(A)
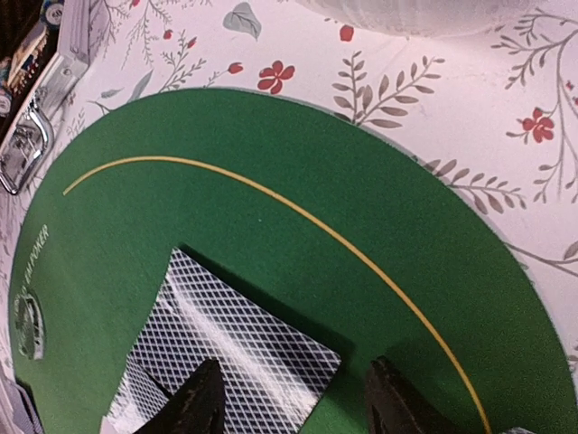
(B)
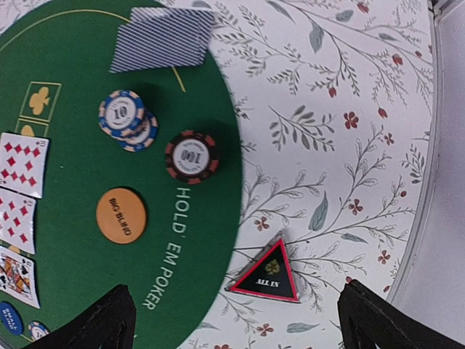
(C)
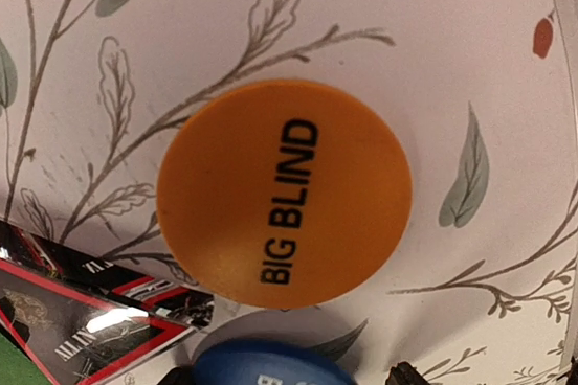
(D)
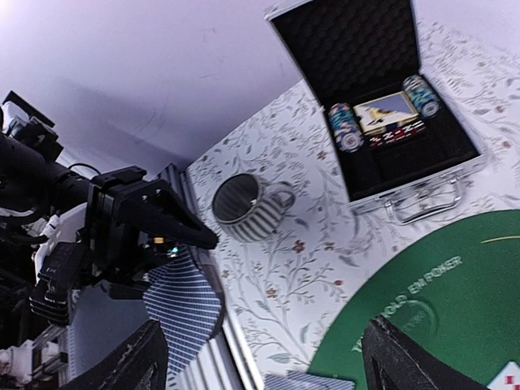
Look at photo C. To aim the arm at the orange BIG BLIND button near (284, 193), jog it 0 centimetres to the left and 6 centimetres up.
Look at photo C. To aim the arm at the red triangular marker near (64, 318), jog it 5 centimetres to the left and 3 centimetres up.
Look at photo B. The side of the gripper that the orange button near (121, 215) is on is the left.
